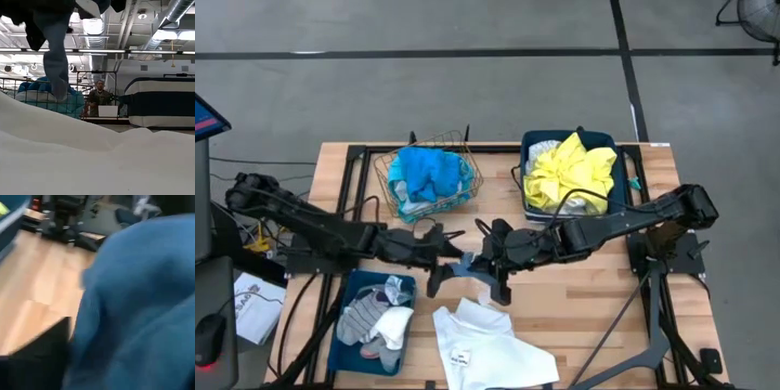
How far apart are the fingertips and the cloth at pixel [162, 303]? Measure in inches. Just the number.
1.7
